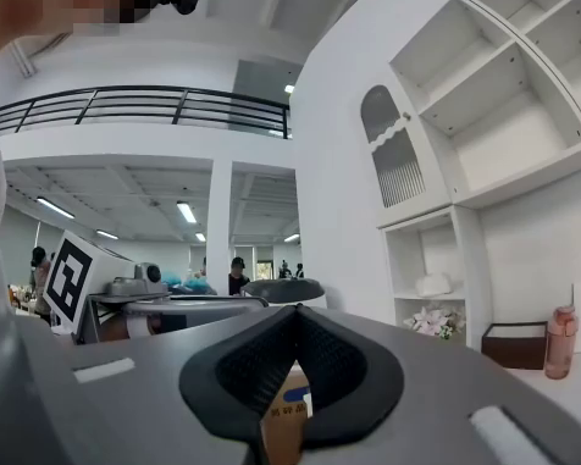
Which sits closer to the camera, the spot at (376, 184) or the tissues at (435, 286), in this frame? tissues at (435, 286)
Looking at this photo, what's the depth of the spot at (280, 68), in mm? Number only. 2705
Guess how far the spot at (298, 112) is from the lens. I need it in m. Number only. 2.098
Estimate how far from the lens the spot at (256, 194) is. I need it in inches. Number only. 117.2
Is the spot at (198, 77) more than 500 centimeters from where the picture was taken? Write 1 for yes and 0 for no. 0
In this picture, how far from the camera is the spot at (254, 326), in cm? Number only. 8.6
